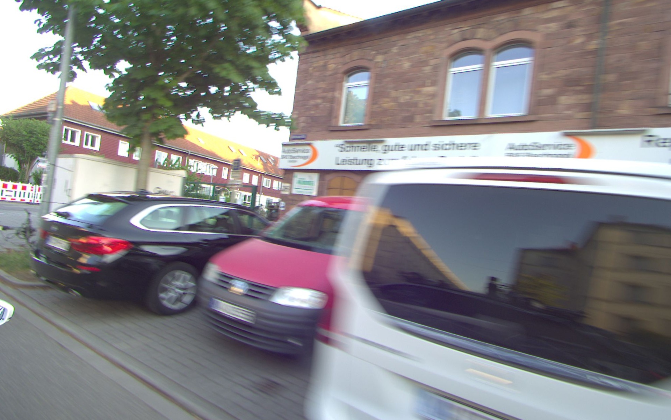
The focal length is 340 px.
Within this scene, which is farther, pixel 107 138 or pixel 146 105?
pixel 107 138

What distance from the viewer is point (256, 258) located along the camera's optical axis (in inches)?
148

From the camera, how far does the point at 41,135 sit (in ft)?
73.4

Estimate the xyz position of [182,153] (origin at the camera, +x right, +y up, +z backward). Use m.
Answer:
(-15.42, 6.36, -34.43)

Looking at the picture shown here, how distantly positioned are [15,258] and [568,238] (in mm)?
7939

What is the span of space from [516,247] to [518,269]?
3.7 inches

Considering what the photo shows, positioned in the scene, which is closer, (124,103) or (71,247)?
(71,247)

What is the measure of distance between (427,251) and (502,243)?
32 cm

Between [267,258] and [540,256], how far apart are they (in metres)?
2.81

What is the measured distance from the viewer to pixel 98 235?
12.3ft

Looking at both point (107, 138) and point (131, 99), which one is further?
point (107, 138)

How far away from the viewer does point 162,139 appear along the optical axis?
7244 millimetres

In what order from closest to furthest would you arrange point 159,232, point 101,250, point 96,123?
point 101,250 < point 159,232 < point 96,123

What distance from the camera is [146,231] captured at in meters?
4.13

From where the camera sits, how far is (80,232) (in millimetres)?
3992

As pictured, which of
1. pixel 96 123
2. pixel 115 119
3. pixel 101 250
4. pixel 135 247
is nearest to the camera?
pixel 101 250

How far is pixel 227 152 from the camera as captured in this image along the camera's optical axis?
4126cm

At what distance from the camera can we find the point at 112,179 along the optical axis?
802cm

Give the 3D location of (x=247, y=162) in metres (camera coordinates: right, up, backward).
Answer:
(-11.10, 6.77, -42.80)

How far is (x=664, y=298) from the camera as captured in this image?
123 cm

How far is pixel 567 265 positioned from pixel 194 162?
3858 centimetres

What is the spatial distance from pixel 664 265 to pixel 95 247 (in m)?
4.49

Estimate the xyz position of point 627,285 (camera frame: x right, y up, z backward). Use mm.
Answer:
(1035, -224, -1230)
